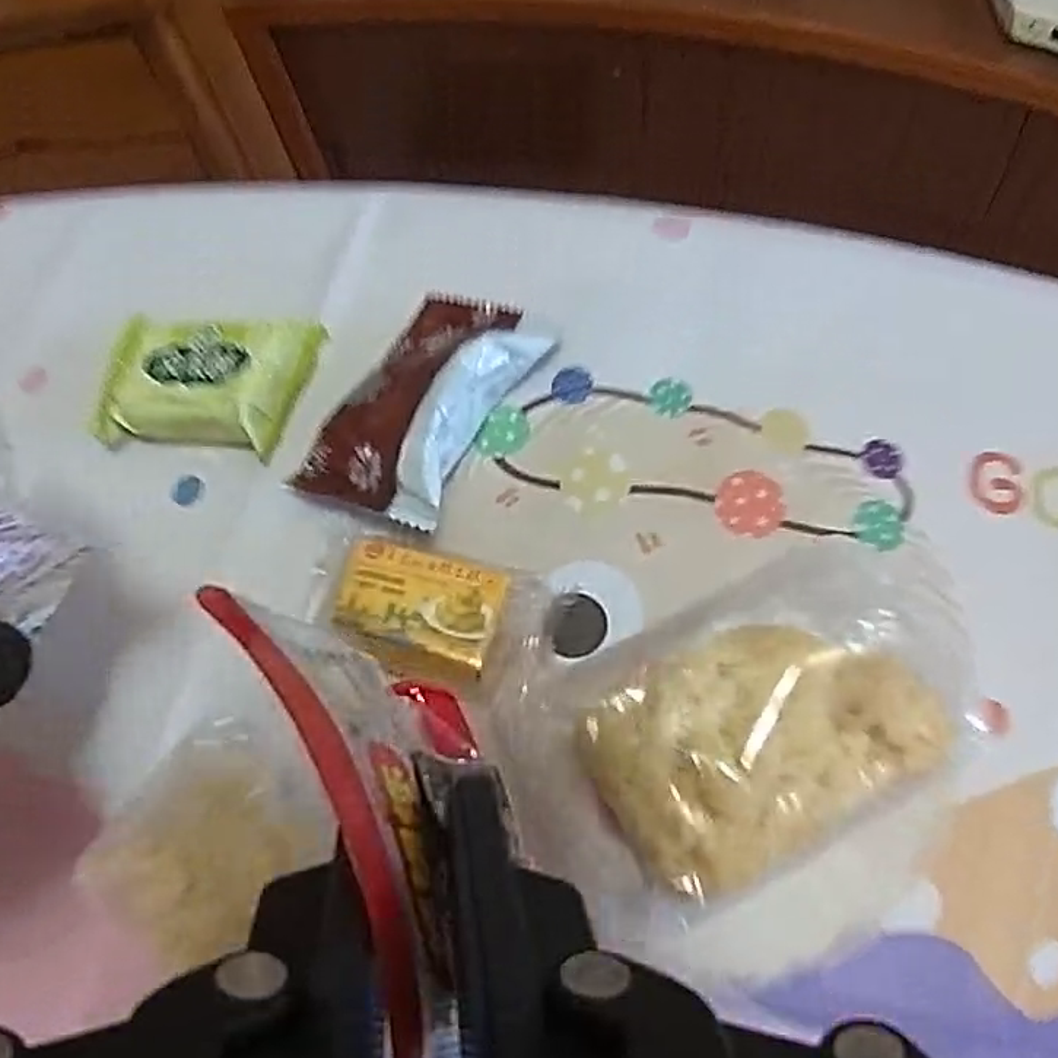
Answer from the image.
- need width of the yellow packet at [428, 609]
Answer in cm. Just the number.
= 2.8
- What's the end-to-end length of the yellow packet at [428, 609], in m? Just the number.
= 0.043
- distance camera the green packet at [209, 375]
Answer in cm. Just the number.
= 26.7
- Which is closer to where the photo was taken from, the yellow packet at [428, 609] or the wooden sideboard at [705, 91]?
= yellow packet
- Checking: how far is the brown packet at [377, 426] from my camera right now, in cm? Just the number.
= 24.4
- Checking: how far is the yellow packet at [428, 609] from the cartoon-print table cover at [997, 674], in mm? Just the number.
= 157
